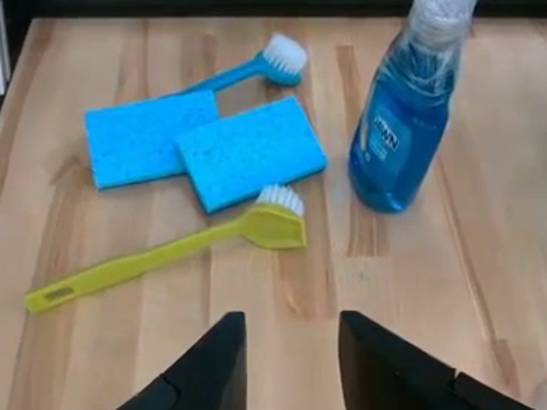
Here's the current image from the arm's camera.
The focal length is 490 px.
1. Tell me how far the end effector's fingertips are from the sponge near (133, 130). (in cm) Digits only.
31.5
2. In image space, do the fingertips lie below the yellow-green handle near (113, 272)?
yes
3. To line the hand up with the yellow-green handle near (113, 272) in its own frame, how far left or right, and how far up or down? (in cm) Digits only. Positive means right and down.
(-10.7, 7.2)
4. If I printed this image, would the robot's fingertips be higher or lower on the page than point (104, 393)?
higher
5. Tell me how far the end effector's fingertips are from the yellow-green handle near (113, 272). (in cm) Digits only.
24.7
